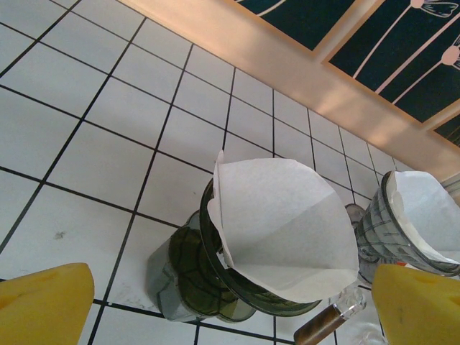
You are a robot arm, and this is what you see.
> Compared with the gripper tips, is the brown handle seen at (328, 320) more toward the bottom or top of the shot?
bottom
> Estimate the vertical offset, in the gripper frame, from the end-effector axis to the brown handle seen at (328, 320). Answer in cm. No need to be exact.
down by 20cm
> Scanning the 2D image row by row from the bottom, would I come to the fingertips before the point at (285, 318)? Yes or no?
no
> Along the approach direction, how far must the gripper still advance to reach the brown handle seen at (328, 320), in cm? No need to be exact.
13cm
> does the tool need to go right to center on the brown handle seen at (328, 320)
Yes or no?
yes
